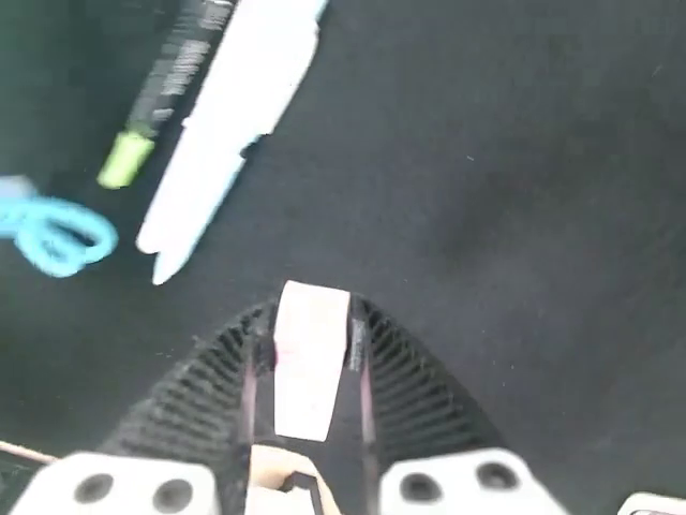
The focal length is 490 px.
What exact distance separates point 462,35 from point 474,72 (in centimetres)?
1.5

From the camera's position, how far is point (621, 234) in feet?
0.73

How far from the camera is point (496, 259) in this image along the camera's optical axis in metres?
0.23

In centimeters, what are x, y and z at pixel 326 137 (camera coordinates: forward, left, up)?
(21.1, 0.4, 4.9)

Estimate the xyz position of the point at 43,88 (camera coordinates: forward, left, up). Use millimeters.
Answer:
(207, 124, 69)

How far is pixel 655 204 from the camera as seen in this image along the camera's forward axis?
0.708ft

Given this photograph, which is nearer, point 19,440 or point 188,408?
point 188,408

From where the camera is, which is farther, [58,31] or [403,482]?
[58,31]

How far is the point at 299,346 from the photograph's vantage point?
118 mm

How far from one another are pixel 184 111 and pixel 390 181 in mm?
94

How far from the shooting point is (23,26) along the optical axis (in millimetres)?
198

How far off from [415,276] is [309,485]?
14.3 centimetres

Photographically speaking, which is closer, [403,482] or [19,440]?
[403,482]

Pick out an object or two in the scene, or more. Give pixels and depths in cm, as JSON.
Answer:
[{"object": "highlighter", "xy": [162, 97], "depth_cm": 20.2}]

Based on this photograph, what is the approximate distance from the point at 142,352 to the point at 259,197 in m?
0.11

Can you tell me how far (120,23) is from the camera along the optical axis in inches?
7.72

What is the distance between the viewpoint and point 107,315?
247 mm

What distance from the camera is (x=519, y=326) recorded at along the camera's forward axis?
0.24 m
